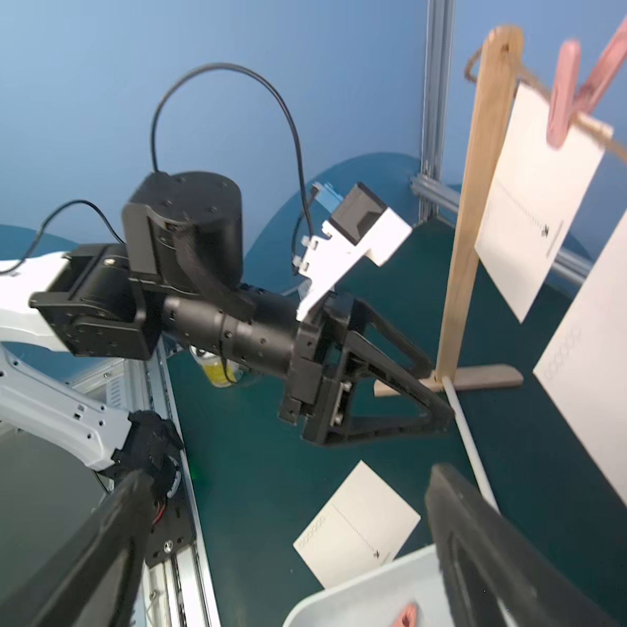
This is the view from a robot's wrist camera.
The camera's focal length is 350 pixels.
Give the along-axis distance from the fingertip plane to the pink clothespin near 568,103. I need it in cm.
17.2 cm
How far should the hand move laterally to line up with the pink clothespin near 568,103? I need it in cm.
right by 16.9 cm
Is the pink clothespin near 568,103 higher or lower than the gripper's aim point in the wrist camera, and by what distance? I need it in cm.
up by 8.9 cm
